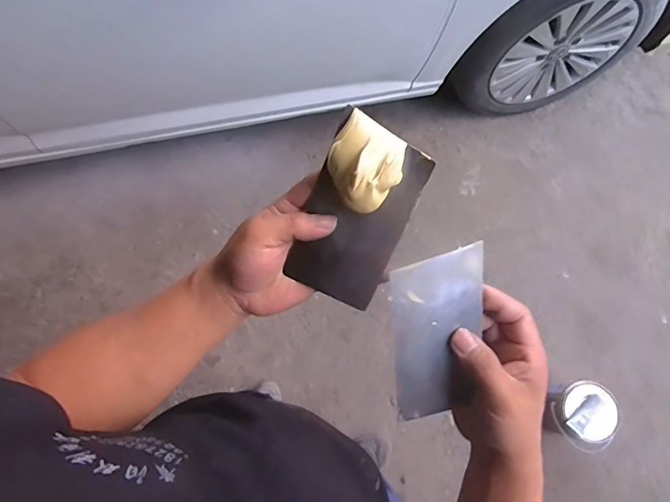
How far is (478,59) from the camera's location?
1.305 meters

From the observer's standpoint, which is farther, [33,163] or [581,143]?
[581,143]

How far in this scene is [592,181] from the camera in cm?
154.8

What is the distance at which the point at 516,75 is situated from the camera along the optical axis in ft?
4.777

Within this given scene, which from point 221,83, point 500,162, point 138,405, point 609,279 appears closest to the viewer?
point 138,405

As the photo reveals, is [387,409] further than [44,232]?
No

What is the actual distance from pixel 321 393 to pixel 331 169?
118.2 centimetres

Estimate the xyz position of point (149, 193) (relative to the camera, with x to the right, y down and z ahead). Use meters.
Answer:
(-0.619, -0.192, 1.478)

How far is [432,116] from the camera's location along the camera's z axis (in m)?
1.676

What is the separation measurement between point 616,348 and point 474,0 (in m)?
1.168

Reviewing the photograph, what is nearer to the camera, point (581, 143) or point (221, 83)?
point (221, 83)

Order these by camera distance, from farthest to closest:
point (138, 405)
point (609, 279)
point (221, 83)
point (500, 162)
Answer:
point (500, 162) > point (609, 279) > point (221, 83) > point (138, 405)

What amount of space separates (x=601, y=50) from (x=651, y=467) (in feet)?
4.303

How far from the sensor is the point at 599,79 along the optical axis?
68.32 inches

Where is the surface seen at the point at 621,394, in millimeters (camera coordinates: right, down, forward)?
(916, 462, 1415)

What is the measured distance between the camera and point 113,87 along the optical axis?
1121 mm

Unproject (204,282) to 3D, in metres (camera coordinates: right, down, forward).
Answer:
(-0.105, 0.025, 0.353)

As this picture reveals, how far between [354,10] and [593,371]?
1.318 meters

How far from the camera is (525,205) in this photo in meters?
1.530

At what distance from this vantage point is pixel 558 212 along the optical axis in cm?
149.8

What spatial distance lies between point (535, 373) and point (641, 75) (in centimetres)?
193.2

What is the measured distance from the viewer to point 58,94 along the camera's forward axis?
1.086 m

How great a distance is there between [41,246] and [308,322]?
95.7cm
